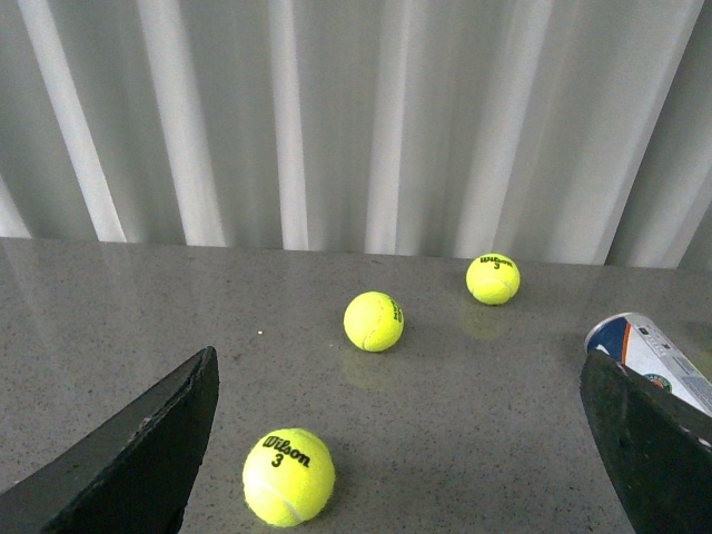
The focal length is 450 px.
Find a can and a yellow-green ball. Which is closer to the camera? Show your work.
Can: pixel (629, 336), depth ≈ 38.4 cm
Yellow-green ball: pixel (287, 472), depth ≈ 30.8 cm
Comparison: 30.8 < 38.4
Answer: yellow-green ball
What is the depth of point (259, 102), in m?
0.608
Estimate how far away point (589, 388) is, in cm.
9.7
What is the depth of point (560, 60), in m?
0.568
